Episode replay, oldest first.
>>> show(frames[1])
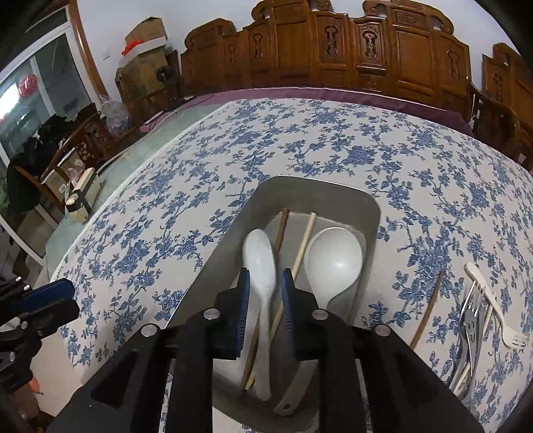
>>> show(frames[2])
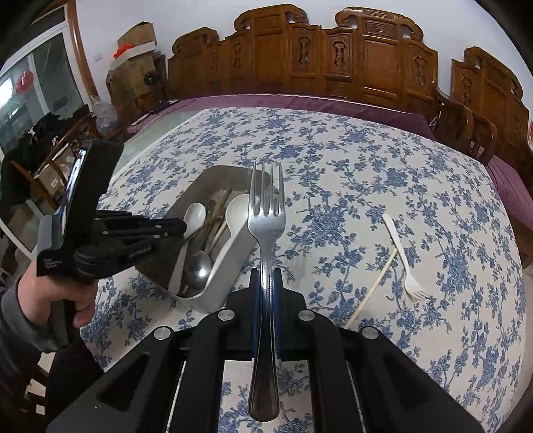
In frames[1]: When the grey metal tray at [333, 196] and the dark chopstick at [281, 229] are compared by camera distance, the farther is the dark chopstick.
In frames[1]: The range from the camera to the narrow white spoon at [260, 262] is 189mm.
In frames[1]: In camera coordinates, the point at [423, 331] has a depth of 128mm.
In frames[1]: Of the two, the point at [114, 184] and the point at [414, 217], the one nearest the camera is the point at [414, 217].
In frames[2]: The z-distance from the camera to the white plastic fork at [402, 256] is 231mm.
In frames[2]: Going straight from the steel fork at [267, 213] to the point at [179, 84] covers 1954mm.
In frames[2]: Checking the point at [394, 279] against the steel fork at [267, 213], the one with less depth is the steel fork at [267, 213].
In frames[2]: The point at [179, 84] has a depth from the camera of 1421mm.
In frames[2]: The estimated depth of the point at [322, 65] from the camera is 920mm.
